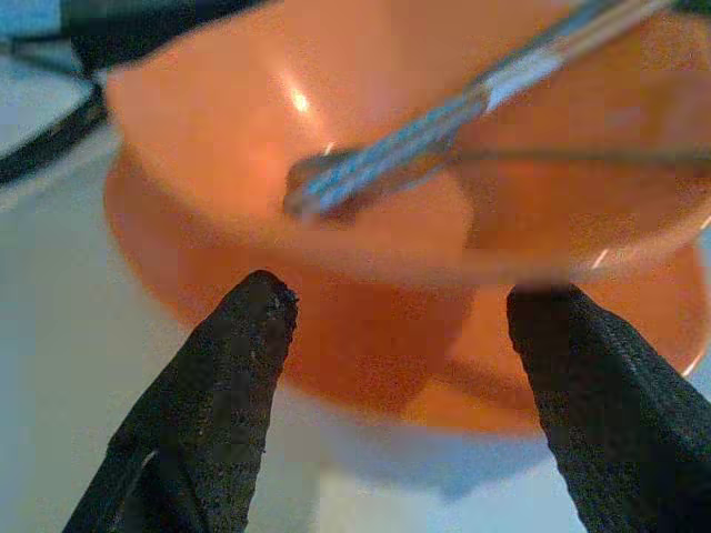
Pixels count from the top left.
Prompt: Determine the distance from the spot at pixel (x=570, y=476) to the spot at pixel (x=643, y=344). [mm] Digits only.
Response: 25

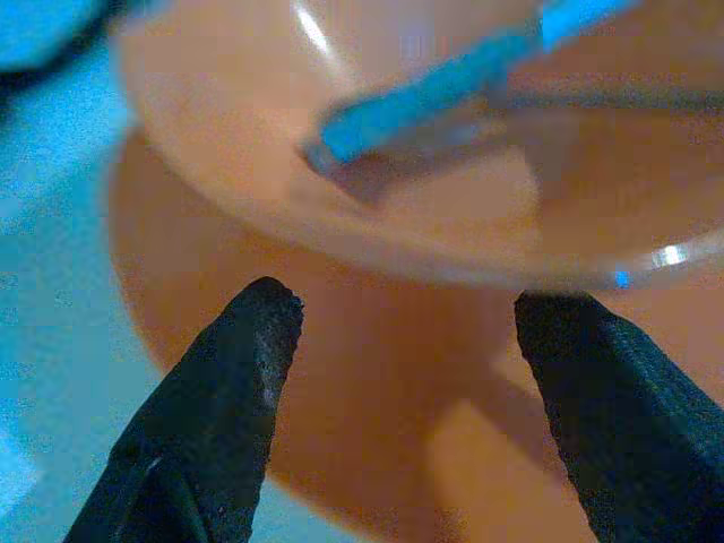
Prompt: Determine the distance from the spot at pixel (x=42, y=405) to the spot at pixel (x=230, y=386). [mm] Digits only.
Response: 114

